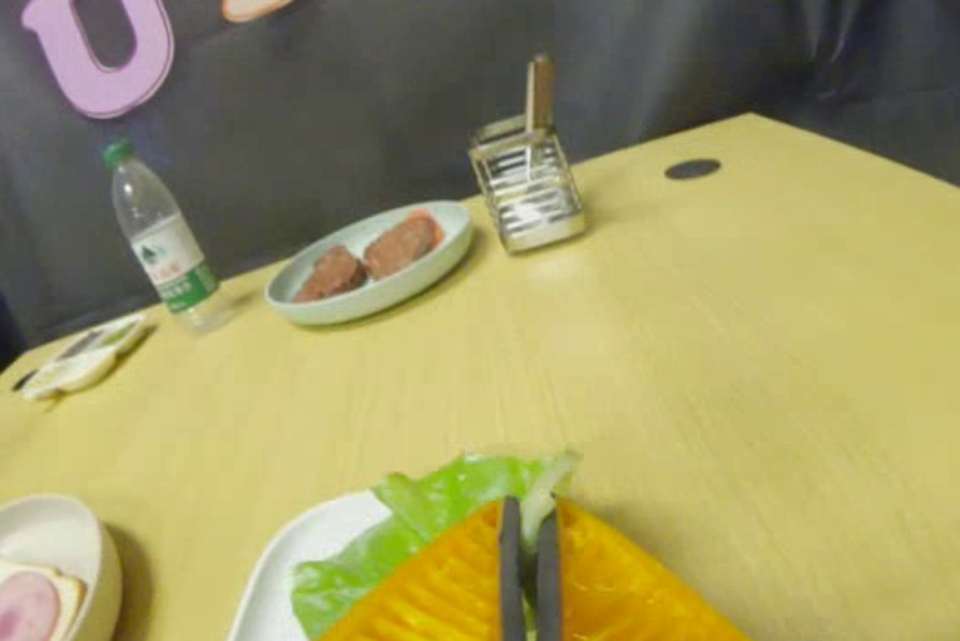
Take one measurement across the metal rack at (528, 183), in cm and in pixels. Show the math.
Actual size ≈ 8.0 cm
Edges: (471, 167), (560, 148)
Size in pixels = √((560 − 471)² + (167 − 148)²) = 91 px
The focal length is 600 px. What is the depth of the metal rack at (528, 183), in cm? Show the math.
Depth = focal length × actual size ÷ size in pixels = 600 × 8.0 ÷ 91 = 52.7 cm
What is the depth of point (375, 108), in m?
0.807
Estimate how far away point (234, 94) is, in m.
0.780
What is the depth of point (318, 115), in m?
0.806
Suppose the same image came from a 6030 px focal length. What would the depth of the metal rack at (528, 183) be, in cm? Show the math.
Depth = focal length × actual size ÷ size in pixels = 6030 × 8.0 ÷ 91 = 530.1 cm
